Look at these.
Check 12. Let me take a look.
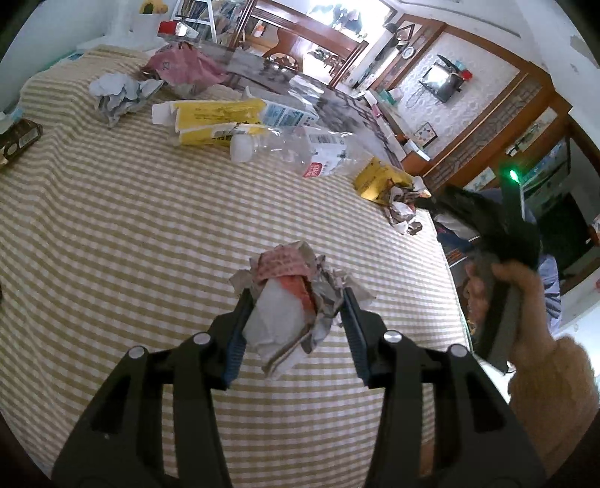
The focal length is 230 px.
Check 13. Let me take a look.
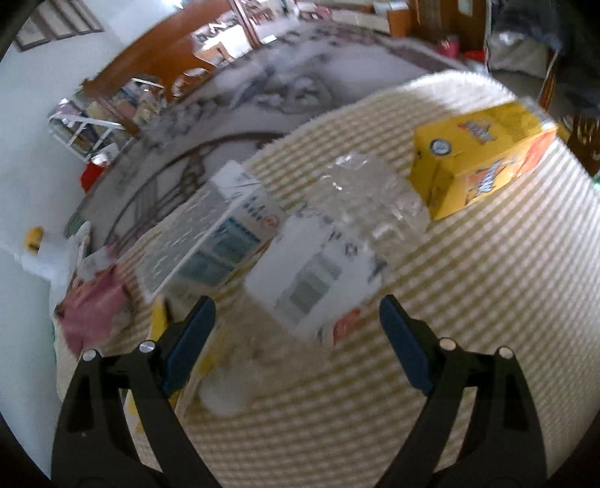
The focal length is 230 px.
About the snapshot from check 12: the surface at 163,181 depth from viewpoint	7.4 inches
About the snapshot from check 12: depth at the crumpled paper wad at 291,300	3.8 inches
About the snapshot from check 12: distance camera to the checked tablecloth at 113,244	5.3 inches
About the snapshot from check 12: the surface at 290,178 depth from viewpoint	10.8 inches
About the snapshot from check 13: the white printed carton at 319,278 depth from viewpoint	3.4 inches
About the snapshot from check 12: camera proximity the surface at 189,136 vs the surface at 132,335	the surface at 132,335
